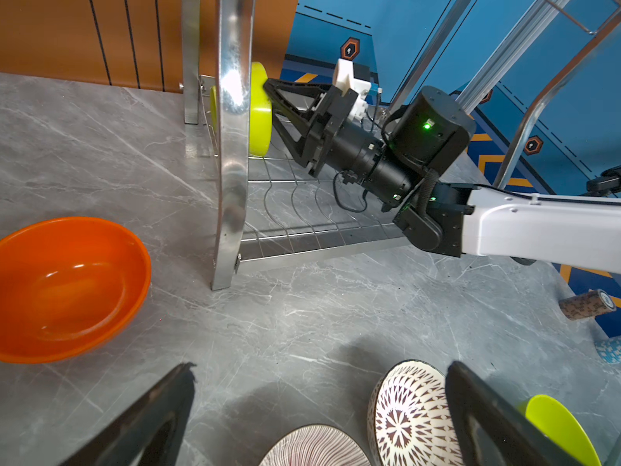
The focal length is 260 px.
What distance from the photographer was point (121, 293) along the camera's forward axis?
24.5cm

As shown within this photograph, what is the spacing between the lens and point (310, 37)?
48.1cm

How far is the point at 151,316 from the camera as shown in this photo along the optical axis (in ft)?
0.875

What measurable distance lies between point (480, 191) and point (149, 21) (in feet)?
1.609

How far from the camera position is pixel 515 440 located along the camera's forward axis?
0.213ft

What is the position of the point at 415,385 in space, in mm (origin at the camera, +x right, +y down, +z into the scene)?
(118, 159, 288)

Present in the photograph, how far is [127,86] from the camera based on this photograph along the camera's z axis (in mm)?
435

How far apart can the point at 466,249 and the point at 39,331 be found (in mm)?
389

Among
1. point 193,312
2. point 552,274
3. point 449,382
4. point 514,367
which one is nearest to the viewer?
point 449,382

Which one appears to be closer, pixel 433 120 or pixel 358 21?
pixel 433 120

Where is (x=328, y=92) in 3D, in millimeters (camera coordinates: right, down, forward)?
(20, -146, 287)

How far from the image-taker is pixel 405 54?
57.9 cm

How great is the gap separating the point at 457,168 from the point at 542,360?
427mm

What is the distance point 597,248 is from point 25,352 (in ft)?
1.457

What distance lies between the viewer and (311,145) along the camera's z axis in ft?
0.977

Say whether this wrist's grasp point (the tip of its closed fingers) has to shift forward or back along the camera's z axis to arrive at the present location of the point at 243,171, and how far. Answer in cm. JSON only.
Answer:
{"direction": "forward", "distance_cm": 9.1}

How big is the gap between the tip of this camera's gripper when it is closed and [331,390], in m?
0.222

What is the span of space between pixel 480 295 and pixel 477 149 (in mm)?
508

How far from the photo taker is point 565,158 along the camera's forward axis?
591 millimetres

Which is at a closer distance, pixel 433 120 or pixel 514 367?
pixel 433 120

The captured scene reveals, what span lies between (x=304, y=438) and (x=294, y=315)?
4.67 inches

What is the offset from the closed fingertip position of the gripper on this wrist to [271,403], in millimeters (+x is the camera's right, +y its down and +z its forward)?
(-43, 109, 167)

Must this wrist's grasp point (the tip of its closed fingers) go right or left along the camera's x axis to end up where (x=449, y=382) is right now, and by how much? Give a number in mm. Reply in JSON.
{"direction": "right", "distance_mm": 47}

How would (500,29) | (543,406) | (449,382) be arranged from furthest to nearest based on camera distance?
1. (500,29)
2. (543,406)
3. (449,382)

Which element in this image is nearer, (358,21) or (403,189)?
(403,189)

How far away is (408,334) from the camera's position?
35.5cm

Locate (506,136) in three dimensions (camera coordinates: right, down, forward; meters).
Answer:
(0.542, -0.248, 0.691)
